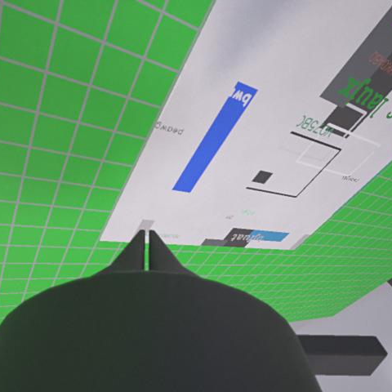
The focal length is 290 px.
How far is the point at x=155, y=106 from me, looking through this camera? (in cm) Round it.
It's 14 cm away.
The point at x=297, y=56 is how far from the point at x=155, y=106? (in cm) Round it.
About 7 cm.
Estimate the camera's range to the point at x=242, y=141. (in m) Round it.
Somewhere near 0.18 m.
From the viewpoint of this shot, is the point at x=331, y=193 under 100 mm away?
Nope
